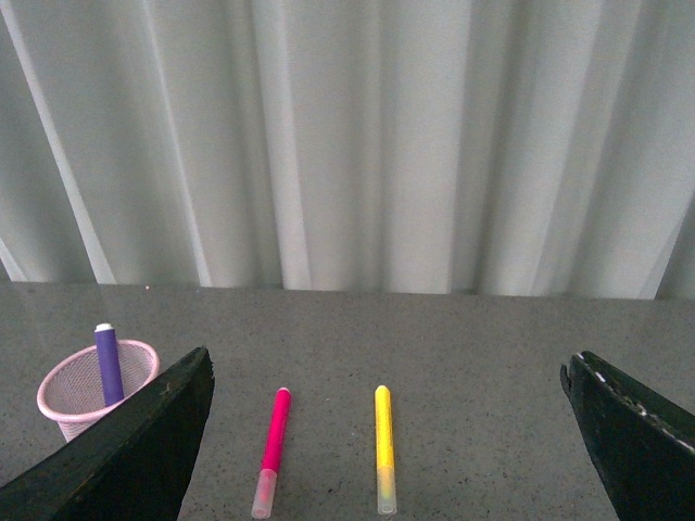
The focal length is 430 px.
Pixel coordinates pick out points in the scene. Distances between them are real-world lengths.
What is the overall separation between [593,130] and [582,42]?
11.3 cm

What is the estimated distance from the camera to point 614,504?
8.5cm

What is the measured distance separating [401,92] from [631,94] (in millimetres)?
282

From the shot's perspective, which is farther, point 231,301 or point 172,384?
point 231,301

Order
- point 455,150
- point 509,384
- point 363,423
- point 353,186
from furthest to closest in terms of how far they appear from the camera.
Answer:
point 353,186
point 455,150
point 509,384
point 363,423

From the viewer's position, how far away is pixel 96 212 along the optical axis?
1.987 feet

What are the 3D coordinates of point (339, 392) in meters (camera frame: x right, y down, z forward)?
(-0.009, 0.136, 0.466)

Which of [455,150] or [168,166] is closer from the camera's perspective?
[455,150]

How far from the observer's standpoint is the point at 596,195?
23.51 inches

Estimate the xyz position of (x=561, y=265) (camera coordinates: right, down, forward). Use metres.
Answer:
(0.322, -0.001, 0.648)

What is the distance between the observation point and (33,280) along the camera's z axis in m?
0.683

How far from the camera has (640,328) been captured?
561 millimetres

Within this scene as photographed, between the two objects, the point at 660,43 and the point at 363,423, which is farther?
the point at 660,43

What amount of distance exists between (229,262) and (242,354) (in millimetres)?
180

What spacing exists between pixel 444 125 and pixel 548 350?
30.2cm

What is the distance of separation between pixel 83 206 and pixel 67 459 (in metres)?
0.632

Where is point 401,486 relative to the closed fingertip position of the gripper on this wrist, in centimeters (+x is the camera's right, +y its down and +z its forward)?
(3.8, 16.7, 26.8)

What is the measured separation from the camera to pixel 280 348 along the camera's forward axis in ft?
1.745

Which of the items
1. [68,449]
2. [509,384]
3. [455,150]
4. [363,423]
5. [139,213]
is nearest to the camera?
[68,449]

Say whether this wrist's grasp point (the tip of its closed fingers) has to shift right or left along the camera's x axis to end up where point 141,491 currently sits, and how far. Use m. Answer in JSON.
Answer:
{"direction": "left", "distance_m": 0.042}

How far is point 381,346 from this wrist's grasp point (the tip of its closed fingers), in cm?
44.0

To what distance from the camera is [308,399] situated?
45.7cm

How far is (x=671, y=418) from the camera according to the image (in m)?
0.073

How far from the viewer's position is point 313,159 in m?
0.549

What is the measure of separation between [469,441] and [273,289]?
15.84 inches

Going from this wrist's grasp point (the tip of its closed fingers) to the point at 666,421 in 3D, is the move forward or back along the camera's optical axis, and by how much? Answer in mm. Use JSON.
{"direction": "back", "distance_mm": 28}

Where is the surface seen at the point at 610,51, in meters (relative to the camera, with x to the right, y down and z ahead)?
(0.298, -0.243, 0.485)
